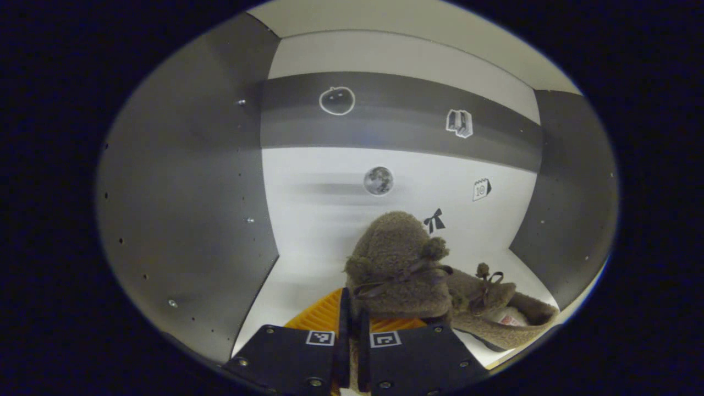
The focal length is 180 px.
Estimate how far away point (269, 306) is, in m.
0.18
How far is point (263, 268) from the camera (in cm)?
21.7
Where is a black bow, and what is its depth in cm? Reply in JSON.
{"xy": [437, 220], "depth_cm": 25.2}
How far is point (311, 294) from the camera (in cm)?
21.6
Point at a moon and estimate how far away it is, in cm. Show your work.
Location: (378, 180)
Endpoints: (363, 181), (393, 181)
Size in the image = 393 - 363 = 30 px
True size ≈ 4.1 cm
Distance from the camera = focal length × true size / size in the image = 180 × 4.1 / 30 = 24.6 cm
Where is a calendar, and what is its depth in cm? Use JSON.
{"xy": [481, 189], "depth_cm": 22.6}
